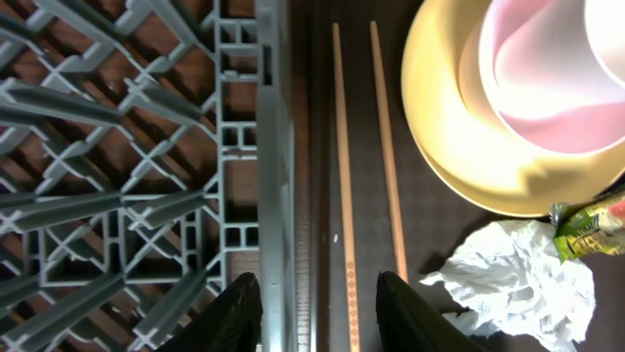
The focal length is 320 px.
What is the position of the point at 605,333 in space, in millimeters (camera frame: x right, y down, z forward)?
(228, 123, 246)

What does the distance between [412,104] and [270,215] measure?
134 millimetres

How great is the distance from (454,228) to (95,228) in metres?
0.25

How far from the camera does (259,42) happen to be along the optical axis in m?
0.13

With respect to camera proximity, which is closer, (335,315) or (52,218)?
(52,218)

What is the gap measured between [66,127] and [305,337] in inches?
8.61

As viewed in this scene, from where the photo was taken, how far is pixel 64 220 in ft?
0.50

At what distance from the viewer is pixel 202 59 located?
214mm

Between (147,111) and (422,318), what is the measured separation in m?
0.21

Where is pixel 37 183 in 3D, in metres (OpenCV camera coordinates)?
(-0.186, 0.004, 0.211)

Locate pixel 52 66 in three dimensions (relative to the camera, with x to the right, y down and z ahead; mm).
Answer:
(-163, -68, 194)

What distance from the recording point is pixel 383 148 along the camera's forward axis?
0.23 meters

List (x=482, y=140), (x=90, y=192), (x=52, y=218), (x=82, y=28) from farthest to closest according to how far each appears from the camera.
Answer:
(x=482, y=140), (x=90, y=192), (x=82, y=28), (x=52, y=218)

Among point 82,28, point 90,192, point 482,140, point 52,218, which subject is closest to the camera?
point 52,218

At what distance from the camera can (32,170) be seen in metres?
0.21

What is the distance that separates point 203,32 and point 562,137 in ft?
0.79

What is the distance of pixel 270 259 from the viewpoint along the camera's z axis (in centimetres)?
12.9

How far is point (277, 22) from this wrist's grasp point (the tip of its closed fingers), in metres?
0.10

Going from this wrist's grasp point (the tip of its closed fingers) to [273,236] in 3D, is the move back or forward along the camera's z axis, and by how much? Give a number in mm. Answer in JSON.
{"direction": "forward", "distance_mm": 34}

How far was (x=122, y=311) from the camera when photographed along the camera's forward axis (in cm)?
22.0

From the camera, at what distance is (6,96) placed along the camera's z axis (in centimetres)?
12.5

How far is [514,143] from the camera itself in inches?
9.14

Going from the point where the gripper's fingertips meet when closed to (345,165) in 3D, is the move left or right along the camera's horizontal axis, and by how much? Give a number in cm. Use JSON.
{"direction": "right", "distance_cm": 2.2}

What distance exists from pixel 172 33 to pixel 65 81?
71mm

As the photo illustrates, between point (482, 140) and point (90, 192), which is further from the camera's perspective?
point (482, 140)

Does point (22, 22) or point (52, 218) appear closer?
point (52, 218)

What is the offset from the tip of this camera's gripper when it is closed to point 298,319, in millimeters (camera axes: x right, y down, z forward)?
(-11, 69, 133)
